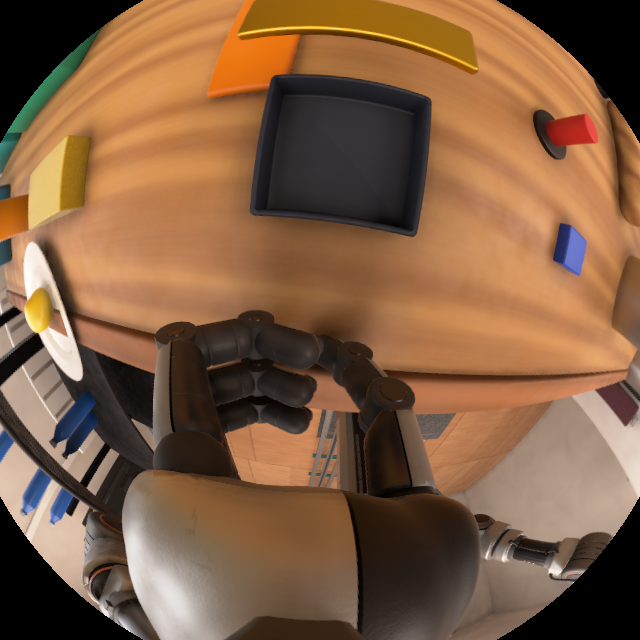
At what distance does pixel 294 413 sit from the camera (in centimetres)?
10.3

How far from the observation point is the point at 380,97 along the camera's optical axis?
0.221ft

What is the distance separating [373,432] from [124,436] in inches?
45.34

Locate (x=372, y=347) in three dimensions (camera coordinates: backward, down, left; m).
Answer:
(-0.142, 0.018, -0.035)

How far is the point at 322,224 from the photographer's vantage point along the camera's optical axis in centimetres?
11.0

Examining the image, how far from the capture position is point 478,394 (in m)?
0.148

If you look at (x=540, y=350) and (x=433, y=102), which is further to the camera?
(x=540, y=350)

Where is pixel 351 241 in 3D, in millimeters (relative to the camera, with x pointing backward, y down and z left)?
(-114, -43, -17)

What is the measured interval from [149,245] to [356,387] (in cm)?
16.1

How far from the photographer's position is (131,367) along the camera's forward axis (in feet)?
2.658

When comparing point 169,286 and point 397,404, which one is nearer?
point 397,404

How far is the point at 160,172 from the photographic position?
0.094 m

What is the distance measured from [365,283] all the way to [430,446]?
2209 millimetres

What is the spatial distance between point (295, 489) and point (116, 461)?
2.274 metres

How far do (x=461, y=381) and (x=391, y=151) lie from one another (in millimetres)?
165

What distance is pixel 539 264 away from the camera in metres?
0.106

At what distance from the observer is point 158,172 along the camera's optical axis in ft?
0.307

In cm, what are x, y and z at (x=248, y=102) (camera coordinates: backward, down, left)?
(-7.7, -12.5, 4.1)

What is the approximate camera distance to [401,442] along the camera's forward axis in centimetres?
6.3

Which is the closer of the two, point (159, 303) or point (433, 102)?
point (433, 102)

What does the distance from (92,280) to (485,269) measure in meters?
0.328
